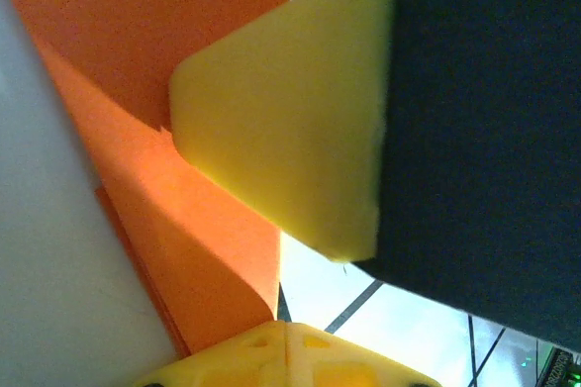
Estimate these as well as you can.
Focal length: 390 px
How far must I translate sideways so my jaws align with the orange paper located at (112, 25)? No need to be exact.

3 centimetres left

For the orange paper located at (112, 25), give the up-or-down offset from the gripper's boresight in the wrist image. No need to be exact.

7 centimetres up

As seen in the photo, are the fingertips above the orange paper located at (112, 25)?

no

